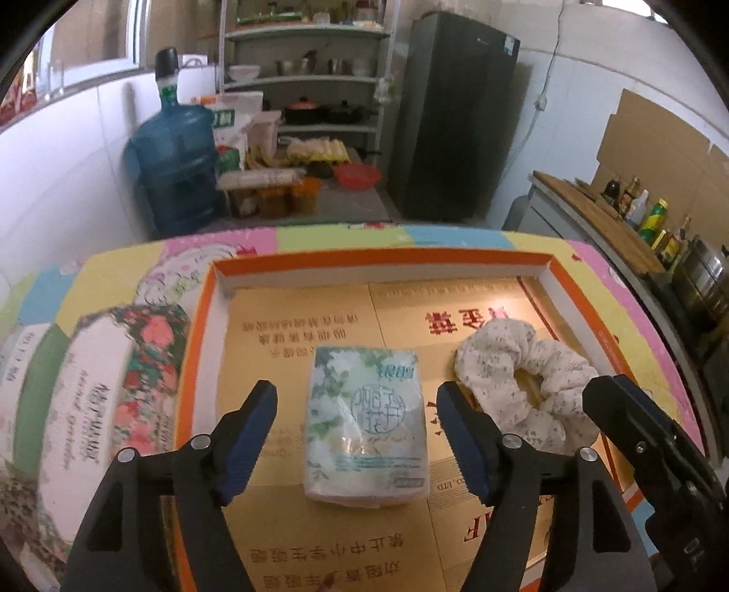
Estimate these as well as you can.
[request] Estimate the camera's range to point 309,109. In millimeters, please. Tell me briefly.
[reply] Along the camera's viewing axis, point 309,109 is 1367 millimeters out.
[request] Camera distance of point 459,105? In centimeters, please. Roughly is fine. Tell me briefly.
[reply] Measured from the camera, point 459,105 is 126 centimeters away.
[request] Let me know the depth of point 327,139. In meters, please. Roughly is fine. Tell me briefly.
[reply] In this image, the depth of point 327,139 is roughly 1.21 meters.
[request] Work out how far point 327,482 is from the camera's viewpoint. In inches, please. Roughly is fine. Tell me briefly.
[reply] Point 327,482 has a depth from the camera of 4 inches.
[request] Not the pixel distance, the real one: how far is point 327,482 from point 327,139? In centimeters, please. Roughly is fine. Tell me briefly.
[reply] The segment joining point 327,482 and point 327,139 has a length of 146 centimeters.
